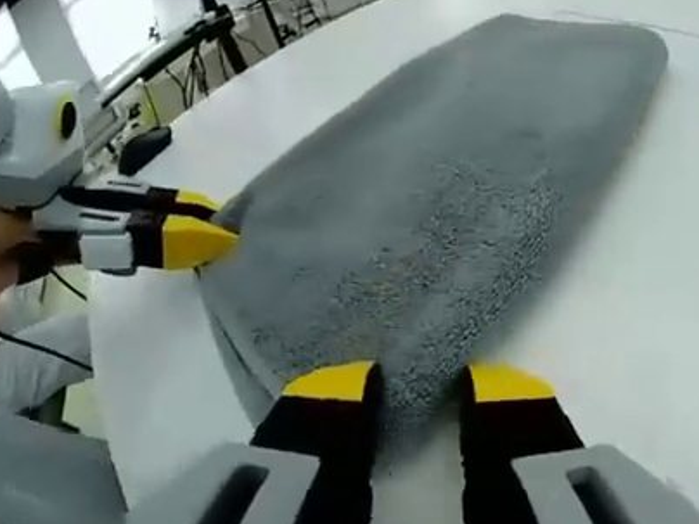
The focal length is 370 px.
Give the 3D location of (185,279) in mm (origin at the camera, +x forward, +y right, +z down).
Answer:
(229, -110, 15)

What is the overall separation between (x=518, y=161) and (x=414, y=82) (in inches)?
4.73

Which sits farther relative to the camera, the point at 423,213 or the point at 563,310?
the point at 423,213

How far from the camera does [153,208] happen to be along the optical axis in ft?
0.713

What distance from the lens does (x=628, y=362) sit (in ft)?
0.314

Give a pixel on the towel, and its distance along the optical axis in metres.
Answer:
[459, 161], 0.165 metres

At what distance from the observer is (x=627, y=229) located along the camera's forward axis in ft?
0.403

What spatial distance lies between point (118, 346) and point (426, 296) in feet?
0.716

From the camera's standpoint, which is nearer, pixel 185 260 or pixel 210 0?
pixel 185 260

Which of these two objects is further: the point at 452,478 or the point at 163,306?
the point at 163,306

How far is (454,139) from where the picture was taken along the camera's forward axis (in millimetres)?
177

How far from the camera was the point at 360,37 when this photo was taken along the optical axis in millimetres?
442

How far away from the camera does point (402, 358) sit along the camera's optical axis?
0.386ft

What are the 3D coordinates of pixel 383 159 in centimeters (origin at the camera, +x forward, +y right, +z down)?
(19.1, 1.8, -5.5)

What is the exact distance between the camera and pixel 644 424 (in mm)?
81

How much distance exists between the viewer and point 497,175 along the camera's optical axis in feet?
0.491

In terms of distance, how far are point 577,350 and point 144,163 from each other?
0.510 m

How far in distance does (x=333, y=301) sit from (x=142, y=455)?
14.3cm
